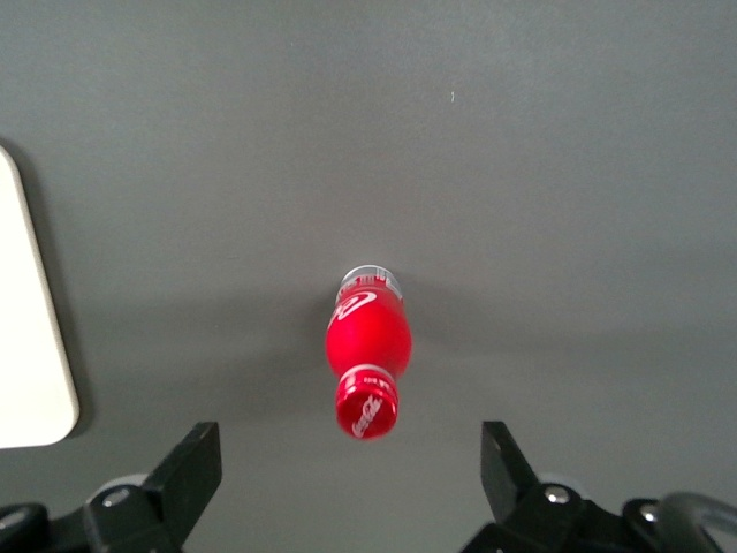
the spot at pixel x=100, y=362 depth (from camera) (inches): 14.6
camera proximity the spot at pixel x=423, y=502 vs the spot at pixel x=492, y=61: spot at pixel x=492, y=61
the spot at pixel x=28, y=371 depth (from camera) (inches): 14.5
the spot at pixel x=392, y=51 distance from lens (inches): 12.5
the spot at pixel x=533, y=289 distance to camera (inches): 14.0
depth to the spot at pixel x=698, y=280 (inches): 14.0
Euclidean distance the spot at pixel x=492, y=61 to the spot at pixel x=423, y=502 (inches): 14.6
